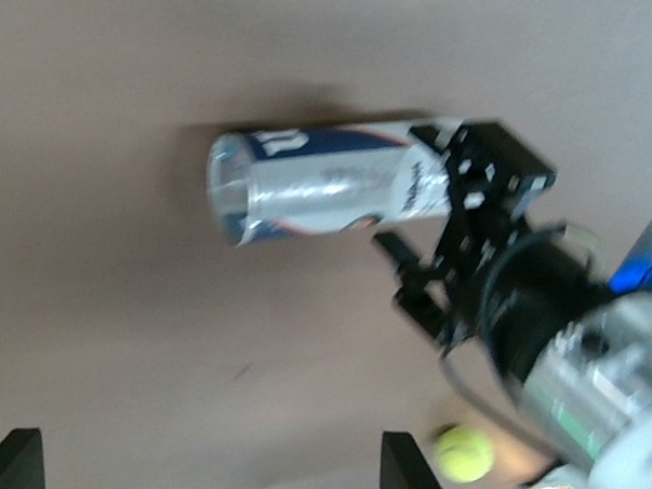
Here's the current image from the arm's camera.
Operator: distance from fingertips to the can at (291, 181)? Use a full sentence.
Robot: The distance from the fingertips to the can at (291, 181) is 226mm.
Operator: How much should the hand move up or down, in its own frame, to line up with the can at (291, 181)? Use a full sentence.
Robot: In the gripper's frame, the vertical correction needed to align with the can at (291, 181) is 85mm up.
